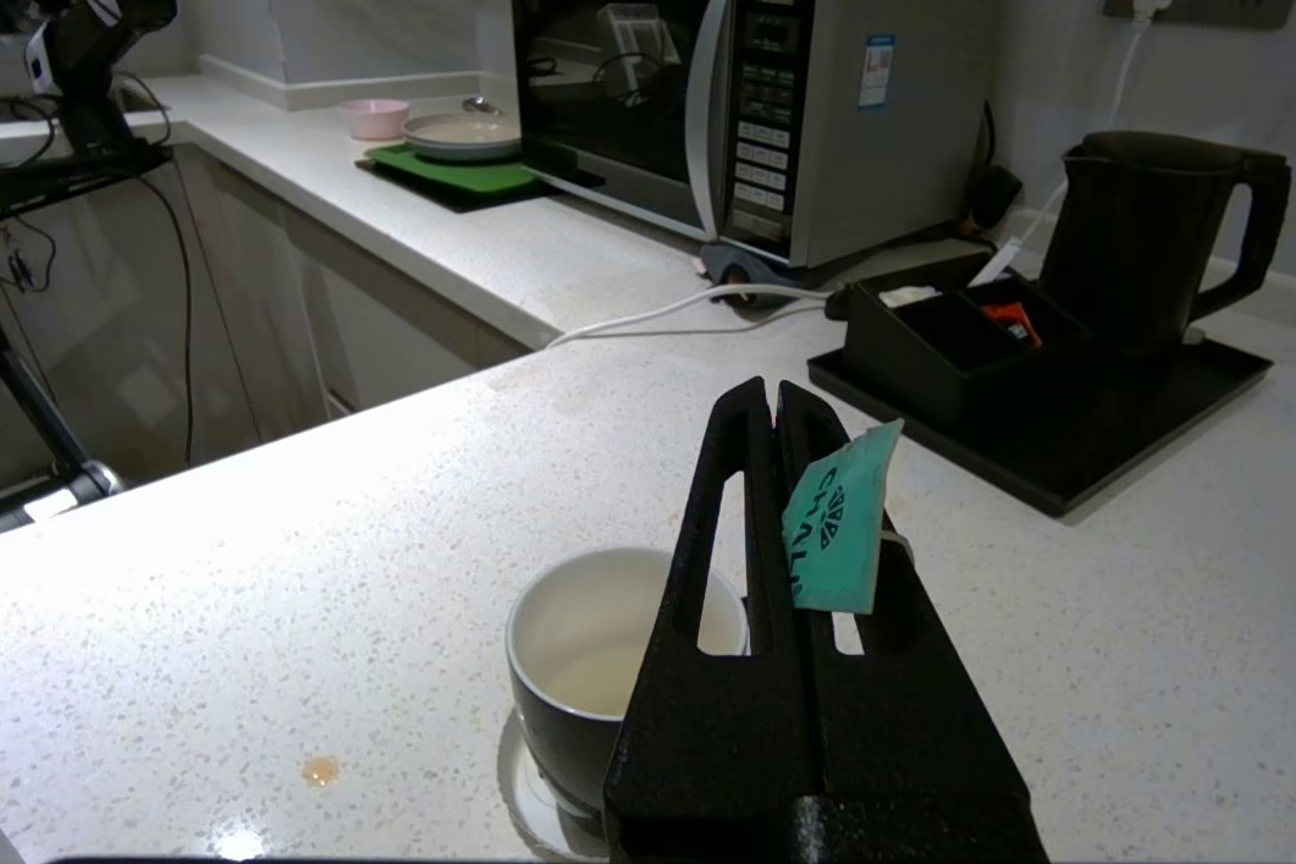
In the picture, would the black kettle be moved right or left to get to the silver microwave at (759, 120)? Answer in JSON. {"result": "left"}
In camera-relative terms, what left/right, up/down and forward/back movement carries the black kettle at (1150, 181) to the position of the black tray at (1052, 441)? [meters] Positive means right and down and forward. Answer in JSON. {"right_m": -0.078, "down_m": 0.200, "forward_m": -0.004}
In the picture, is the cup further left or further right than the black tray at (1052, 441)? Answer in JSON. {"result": "left"}
